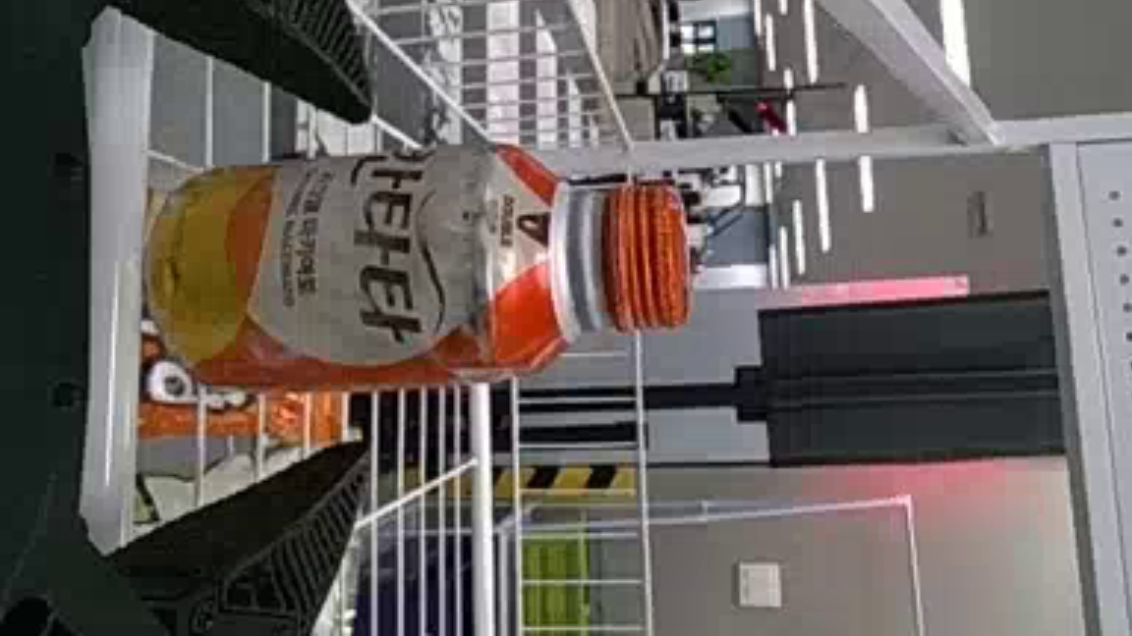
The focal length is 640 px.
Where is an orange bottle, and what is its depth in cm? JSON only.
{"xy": [396, 269], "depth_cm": 14.4}
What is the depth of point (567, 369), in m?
2.146
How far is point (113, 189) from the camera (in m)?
0.147
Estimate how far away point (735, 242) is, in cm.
888.5
